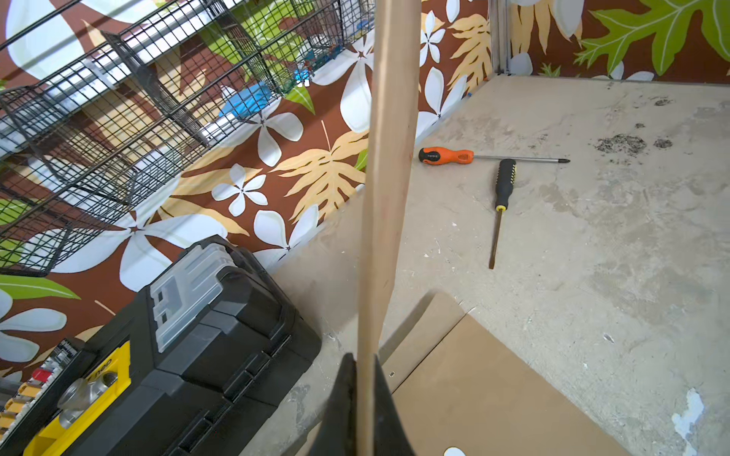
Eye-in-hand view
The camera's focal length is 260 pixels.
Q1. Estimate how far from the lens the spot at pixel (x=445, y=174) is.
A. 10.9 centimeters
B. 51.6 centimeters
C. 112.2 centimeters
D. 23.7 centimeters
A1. B

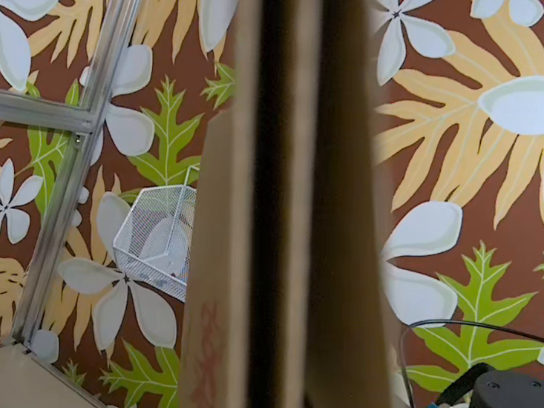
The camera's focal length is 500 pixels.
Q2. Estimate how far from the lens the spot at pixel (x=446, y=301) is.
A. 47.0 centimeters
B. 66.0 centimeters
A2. B

